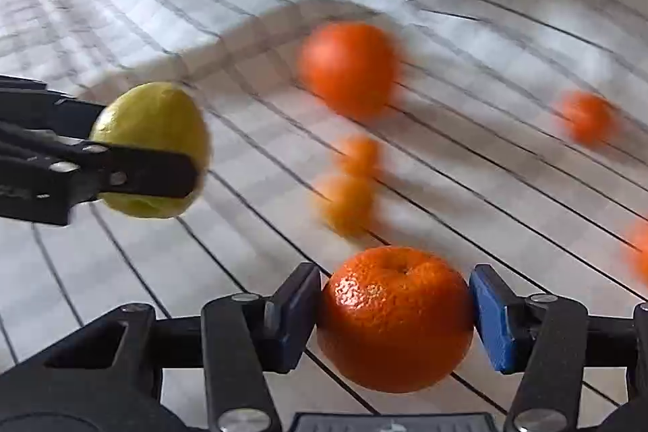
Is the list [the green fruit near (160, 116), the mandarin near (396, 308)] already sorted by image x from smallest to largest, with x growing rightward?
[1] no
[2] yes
2
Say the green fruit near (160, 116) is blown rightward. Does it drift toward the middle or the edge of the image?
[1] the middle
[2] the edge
1
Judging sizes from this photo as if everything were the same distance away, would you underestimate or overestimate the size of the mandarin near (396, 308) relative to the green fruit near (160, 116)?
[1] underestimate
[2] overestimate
2
